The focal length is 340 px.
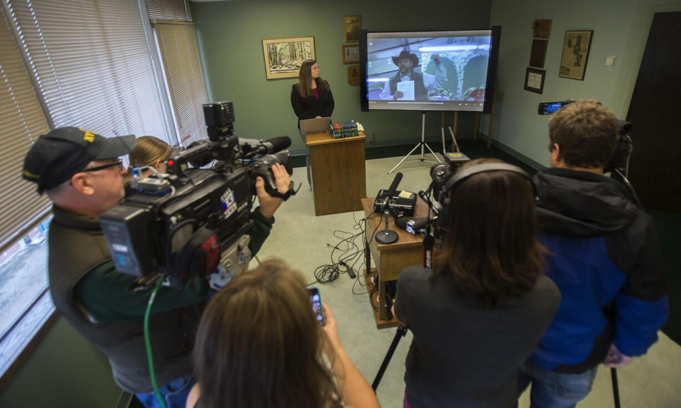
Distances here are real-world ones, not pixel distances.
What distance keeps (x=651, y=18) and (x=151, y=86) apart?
4692 millimetres

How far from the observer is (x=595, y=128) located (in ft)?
3.56

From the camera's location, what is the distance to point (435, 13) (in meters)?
5.27

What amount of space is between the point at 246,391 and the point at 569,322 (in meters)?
1.01

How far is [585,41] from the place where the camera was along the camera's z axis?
3.71 metres

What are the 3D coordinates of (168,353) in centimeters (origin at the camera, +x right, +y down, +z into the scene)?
(-53, 46, 104)

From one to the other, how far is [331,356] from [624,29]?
424 cm

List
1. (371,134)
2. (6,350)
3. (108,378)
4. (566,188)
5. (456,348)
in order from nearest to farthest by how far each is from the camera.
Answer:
(456,348)
(566,188)
(6,350)
(108,378)
(371,134)

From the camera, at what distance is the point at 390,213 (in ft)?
7.38

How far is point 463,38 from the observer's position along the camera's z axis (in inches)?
169

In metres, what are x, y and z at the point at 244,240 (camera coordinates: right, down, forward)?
(-0.29, 0.11, 1.03)

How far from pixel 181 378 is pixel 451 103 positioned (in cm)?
454

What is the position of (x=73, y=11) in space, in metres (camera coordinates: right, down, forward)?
(-1.74, -1.26, 2.22)

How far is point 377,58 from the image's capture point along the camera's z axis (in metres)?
4.59

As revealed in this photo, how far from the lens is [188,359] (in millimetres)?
1085

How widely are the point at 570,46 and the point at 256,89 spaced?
4176mm

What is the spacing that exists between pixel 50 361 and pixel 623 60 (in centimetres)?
485

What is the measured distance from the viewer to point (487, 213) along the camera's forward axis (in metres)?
0.75

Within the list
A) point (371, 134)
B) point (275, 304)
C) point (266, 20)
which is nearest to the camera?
point (275, 304)

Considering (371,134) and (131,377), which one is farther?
(371,134)

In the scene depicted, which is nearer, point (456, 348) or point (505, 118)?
point (456, 348)

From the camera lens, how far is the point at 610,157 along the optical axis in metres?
1.14

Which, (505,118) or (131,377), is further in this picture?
(505,118)
